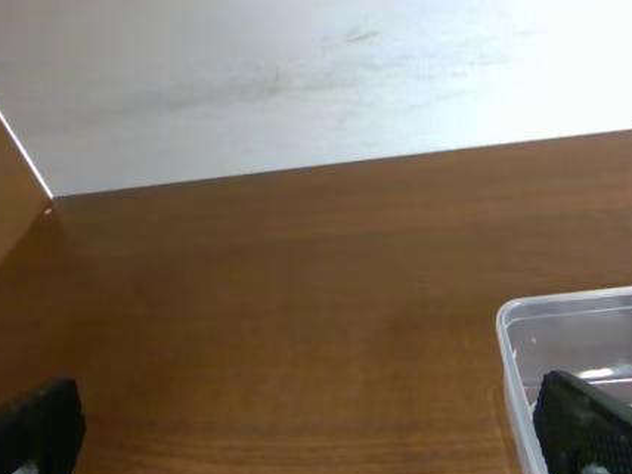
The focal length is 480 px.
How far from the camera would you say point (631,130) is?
606 mm.

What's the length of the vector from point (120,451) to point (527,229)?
452 mm.

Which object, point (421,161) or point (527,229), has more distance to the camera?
Point (421,161).

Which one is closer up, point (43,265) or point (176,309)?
Point (176,309).

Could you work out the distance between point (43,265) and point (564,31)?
716 mm.

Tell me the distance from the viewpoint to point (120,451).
413 mm.

